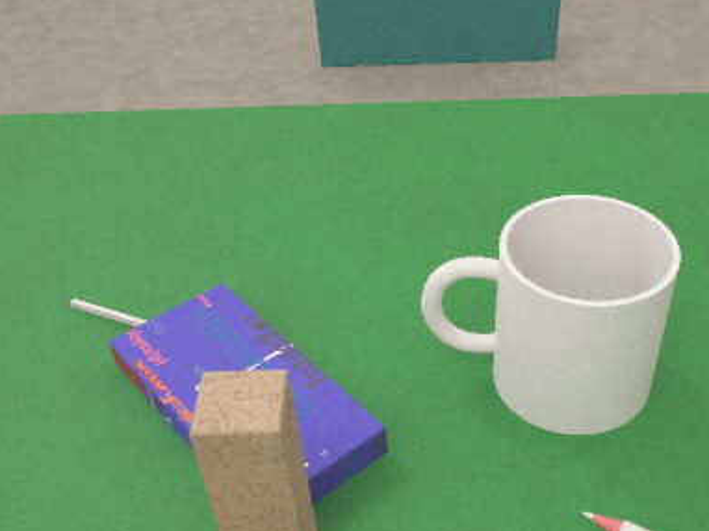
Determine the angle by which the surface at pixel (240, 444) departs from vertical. roughly 0°
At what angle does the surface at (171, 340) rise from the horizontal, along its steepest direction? roughly 0°
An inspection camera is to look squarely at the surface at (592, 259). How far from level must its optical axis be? roughly 0°
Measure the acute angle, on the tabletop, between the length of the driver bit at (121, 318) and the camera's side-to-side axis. roughly 26°
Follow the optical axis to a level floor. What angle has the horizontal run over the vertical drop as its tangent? roughly 51°
